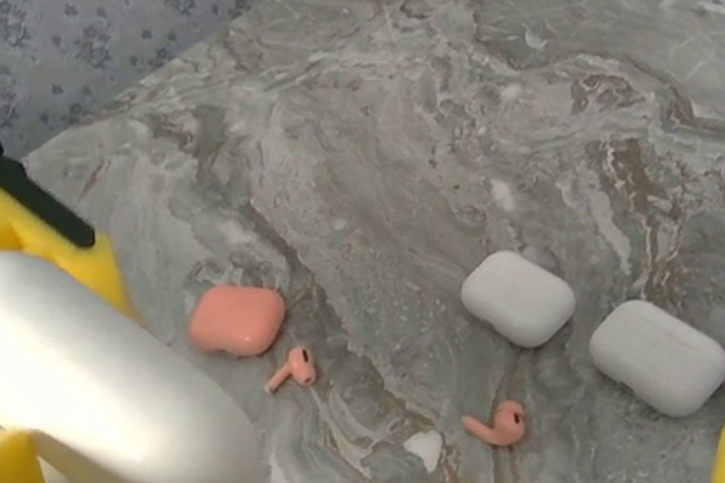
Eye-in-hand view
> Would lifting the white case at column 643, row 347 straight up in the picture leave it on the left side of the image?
no
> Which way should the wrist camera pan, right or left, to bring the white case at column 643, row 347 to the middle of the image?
right
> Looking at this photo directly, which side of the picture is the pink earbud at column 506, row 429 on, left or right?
right
